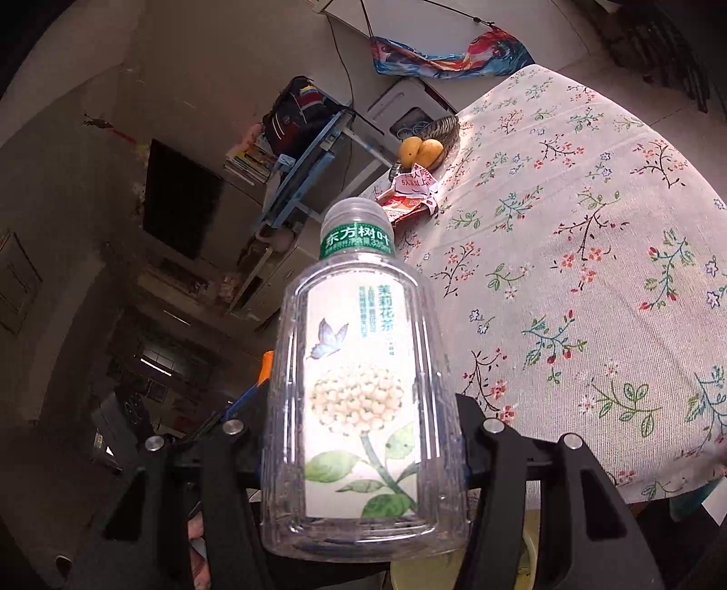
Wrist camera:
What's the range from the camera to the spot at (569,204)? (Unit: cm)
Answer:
about 15.0 cm
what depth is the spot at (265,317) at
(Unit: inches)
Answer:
about 99.6 in
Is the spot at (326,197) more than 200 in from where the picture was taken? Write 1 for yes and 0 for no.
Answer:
0
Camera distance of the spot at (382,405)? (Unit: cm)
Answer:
about 6.9 cm
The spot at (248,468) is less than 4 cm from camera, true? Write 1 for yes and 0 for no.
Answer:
0
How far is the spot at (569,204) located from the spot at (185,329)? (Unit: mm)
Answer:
about 4908 mm
